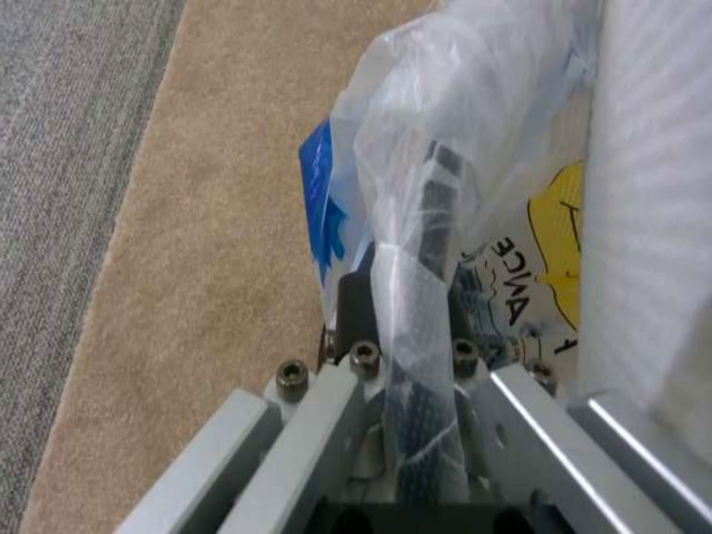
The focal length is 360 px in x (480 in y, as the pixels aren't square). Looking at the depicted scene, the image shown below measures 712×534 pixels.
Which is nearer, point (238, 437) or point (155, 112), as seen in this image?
point (238, 437)

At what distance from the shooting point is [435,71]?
0.385 feet

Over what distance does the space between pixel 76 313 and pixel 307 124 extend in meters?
0.319

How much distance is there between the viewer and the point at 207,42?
51.9cm

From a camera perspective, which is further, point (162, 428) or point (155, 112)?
point (155, 112)

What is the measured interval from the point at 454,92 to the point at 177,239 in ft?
1.275

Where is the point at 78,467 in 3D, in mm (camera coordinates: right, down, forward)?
(-262, 141, 339)

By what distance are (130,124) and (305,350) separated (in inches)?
12.70

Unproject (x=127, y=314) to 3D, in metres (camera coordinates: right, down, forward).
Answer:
(-0.245, 0.036, 0.387)

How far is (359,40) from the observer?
558 mm

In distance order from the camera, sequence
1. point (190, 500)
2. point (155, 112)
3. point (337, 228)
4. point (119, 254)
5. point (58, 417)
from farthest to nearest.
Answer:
1. point (155, 112)
2. point (119, 254)
3. point (58, 417)
4. point (337, 228)
5. point (190, 500)

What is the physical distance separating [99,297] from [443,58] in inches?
16.35

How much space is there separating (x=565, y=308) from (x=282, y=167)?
1.155ft

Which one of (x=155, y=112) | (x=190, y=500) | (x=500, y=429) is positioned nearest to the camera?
(x=190, y=500)

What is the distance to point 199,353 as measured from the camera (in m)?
0.387

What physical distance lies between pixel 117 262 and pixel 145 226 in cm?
4.2

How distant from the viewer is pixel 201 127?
0.472 metres

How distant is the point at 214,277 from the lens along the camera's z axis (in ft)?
1.361

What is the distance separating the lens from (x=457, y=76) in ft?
0.380

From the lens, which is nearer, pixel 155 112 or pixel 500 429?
pixel 500 429

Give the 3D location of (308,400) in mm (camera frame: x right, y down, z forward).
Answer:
(-11, 22, 82)

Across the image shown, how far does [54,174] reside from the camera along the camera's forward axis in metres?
0.428

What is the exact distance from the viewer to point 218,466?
0.224 feet
